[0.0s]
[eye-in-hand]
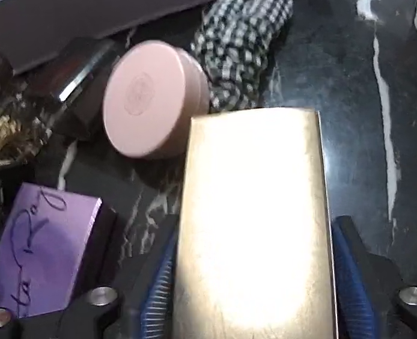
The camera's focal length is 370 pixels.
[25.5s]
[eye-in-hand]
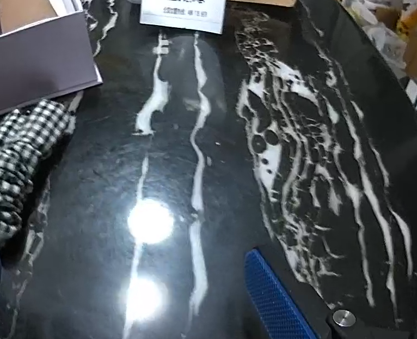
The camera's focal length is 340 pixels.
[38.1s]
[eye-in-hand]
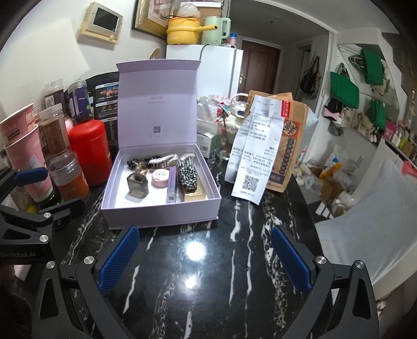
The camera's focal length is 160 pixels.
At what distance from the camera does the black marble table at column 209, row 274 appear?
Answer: Depth: 9.0 in.
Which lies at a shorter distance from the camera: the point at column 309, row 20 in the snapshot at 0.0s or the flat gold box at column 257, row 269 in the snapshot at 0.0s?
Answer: Closer: the flat gold box at column 257, row 269 in the snapshot at 0.0s
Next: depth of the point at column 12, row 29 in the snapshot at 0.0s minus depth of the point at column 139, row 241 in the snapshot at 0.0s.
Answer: I'd say 2.2 in.
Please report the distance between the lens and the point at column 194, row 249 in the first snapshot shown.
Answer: Estimated at 4.3 in.
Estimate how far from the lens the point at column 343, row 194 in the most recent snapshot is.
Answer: Close to 45.7 in.
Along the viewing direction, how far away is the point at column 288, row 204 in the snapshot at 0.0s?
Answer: Roughly 4.3 in from the viewpoint.
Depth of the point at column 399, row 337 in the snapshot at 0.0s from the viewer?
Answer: It's roughly 2.6 in from the lens.
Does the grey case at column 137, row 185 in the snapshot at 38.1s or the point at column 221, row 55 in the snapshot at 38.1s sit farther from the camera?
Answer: The point at column 221, row 55 in the snapshot at 38.1s is more distant.
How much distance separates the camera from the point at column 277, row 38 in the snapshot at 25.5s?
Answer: 10.8 in.
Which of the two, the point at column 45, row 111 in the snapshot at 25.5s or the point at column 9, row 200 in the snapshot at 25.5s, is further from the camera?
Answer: That would be the point at column 45, row 111 in the snapshot at 25.5s.
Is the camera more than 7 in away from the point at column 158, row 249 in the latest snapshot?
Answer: yes
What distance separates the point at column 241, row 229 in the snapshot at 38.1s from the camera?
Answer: The depth is 12.2 in.
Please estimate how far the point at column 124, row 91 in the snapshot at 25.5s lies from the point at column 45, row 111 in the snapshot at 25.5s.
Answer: 2.4 in or so.
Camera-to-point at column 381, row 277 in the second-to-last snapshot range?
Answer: Its depth is about 6.1 in.
